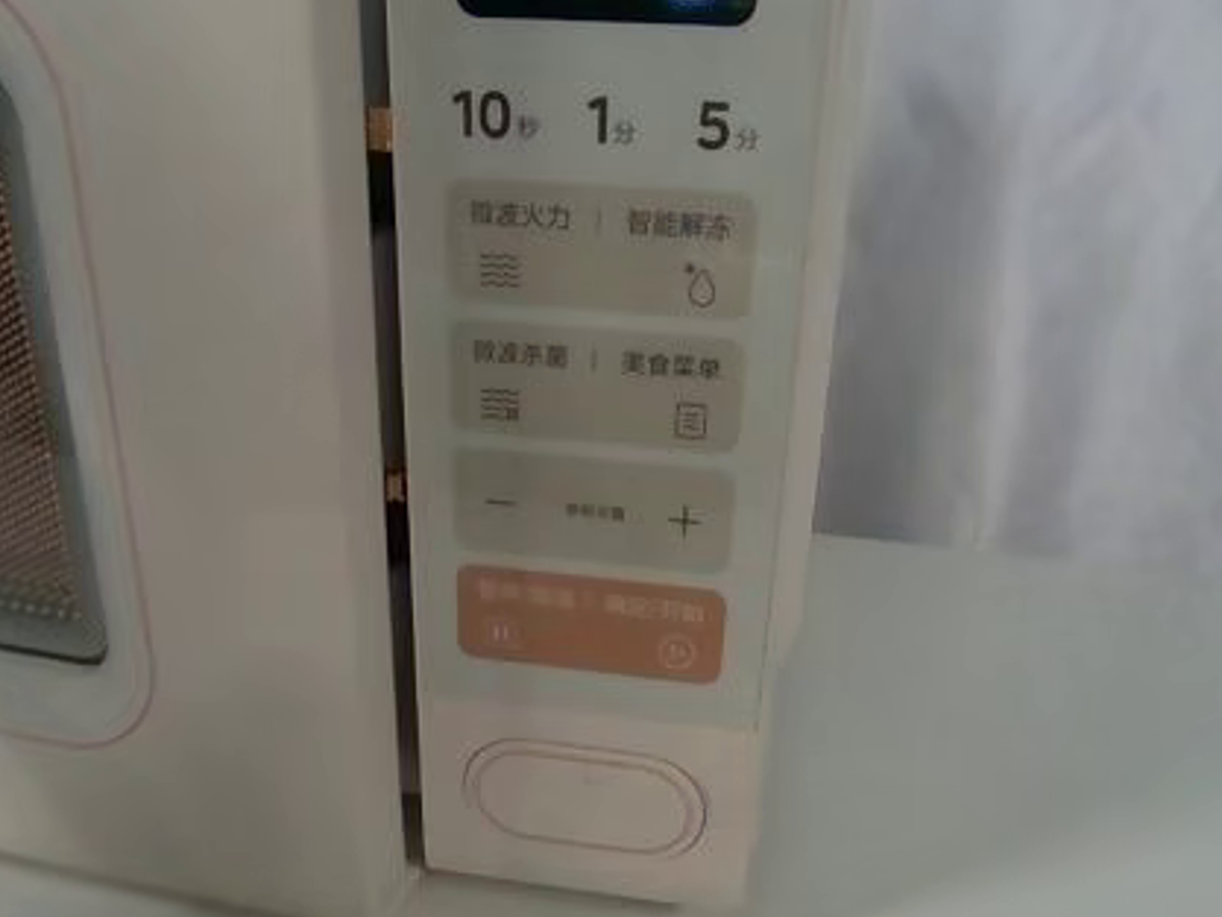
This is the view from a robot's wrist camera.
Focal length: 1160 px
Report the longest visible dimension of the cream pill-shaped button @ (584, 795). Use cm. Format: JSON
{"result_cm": 5.7}
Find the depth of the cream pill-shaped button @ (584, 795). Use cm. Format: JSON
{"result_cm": 27.3}
